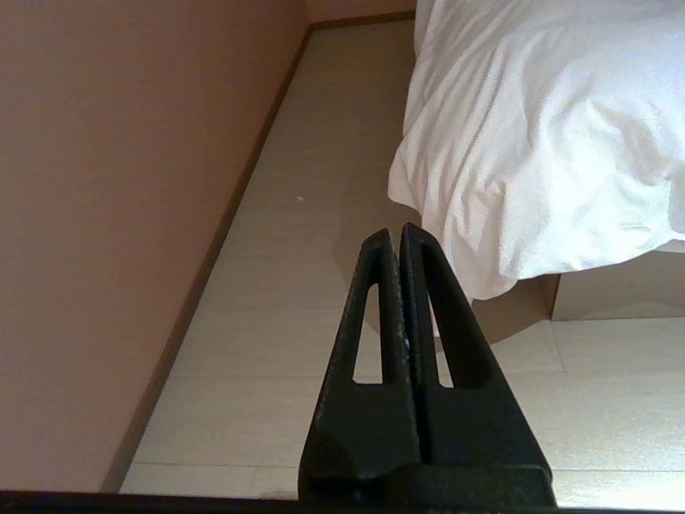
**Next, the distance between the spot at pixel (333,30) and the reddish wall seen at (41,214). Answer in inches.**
That's roughly 81.9 inches.

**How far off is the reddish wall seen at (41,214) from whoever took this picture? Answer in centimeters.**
Maybe 76.1 centimeters.

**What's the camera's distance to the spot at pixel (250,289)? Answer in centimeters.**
About 121.2 centimeters from the camera.

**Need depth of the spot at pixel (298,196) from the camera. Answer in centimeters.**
About 146.7 centimeters from the camera.

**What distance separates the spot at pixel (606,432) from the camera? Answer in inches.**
Roughly 31.9 inches.

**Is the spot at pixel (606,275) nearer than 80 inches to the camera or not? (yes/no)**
yes

